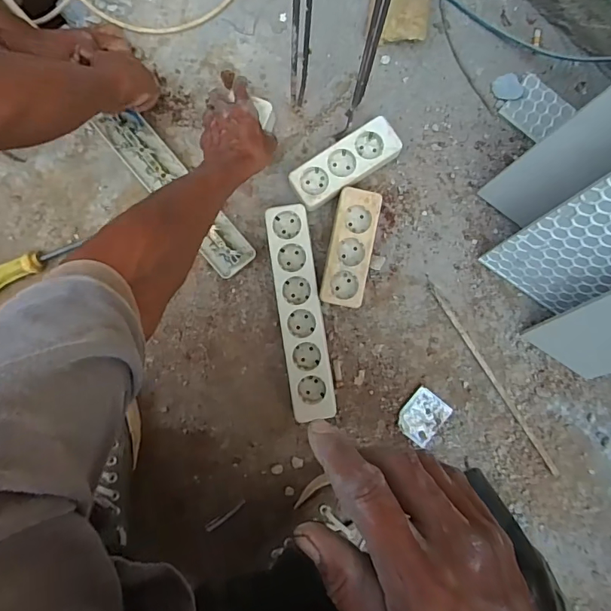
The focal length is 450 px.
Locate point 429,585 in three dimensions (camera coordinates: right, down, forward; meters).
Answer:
(0.050, 0.108, 0.187)

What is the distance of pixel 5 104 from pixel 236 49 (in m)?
0.386

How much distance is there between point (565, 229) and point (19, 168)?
708 millimetres

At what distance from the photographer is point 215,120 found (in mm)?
518

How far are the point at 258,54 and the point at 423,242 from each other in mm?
359

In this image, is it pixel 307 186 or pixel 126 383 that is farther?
pixel 307 186

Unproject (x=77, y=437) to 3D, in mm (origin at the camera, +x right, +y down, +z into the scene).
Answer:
(-100, 57, 223)

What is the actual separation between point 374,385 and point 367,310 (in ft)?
0.347

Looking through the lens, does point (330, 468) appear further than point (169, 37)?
No

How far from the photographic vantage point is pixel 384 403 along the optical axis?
0.647 meters

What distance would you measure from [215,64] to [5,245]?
0.375 metres

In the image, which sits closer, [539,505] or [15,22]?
[15,22]

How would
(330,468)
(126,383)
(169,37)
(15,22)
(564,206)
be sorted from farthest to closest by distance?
(169,37)
(15,22)
(564,206)
(126,383)
(330,468)

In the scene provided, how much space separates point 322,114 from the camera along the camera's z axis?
2.026 feet

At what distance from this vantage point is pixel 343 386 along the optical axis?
644 mm

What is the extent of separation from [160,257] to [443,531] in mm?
256

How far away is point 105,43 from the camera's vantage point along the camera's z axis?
0.578 m

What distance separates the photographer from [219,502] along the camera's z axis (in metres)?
0.655

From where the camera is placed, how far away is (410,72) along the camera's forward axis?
0.605 metres

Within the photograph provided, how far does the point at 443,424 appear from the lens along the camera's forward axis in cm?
64.3

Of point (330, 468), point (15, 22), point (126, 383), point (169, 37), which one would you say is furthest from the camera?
point (169, 37)

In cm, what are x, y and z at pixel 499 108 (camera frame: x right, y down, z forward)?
(28.7, -29.0, 60.1)

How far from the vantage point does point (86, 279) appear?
0.277 m
